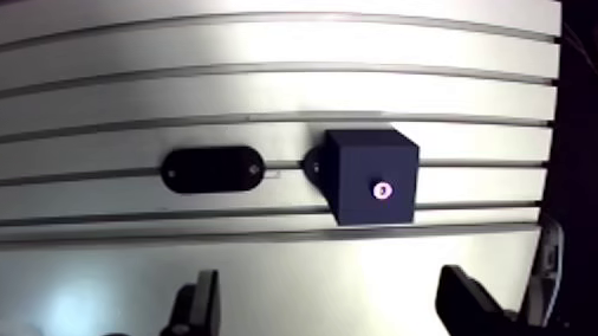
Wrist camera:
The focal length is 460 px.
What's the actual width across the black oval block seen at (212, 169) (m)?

0.045

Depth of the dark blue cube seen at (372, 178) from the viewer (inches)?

15.4

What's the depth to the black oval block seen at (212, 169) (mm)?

441

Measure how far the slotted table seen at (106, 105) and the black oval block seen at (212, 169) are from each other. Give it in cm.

12.6

